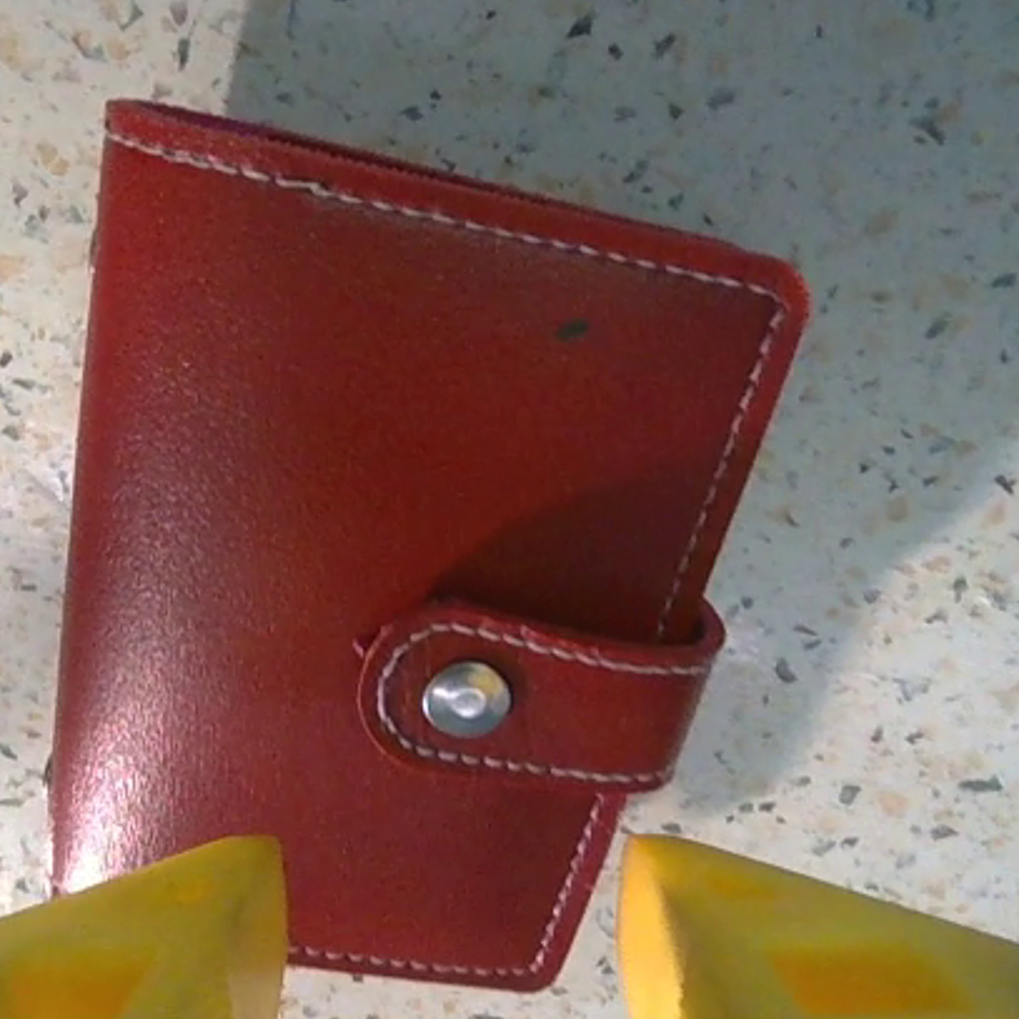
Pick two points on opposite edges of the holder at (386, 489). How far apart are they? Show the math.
True size ≈ 7.5 cm
Opposite edges: (74, 494), (715, 655)
Size in the image = sqrt((715 - 74)^2 + (655 - 494)^2) = 661 px
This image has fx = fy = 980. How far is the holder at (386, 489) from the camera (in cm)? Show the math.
Depth = focal length * true size / size in the image = 980 * 7.5 / 661 = 11.1 cm
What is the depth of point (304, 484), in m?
0.10
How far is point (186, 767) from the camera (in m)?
0.12
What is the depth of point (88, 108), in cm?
11.3
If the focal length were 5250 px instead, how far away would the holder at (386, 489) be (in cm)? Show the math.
Depth = focal length * true size / size in the image = 5250 * 7.5 / 661 = 59.6 cm
